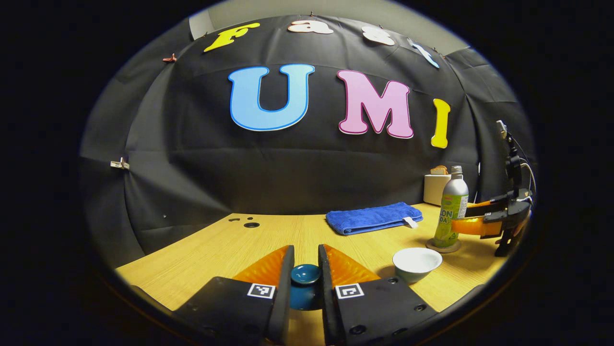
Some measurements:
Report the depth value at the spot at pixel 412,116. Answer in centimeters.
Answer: around 52.5 cm
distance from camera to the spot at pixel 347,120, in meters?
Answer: around 0.525 m
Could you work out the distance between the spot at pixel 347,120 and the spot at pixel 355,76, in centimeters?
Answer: around 23.7 cm
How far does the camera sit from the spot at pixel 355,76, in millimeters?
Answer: around 477 mm
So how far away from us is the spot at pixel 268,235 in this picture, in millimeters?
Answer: around 404 mm
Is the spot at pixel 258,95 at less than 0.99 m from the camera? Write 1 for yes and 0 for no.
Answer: 1
